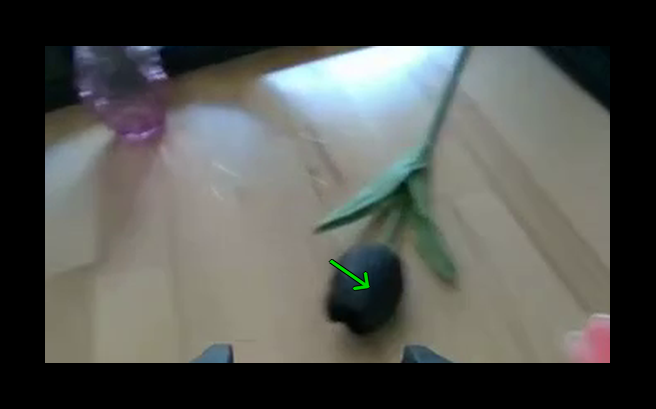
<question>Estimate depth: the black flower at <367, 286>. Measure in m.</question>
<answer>About 0.241 m.</answer>
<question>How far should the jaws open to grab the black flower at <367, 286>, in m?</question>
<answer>About 0.034 m.</answer>
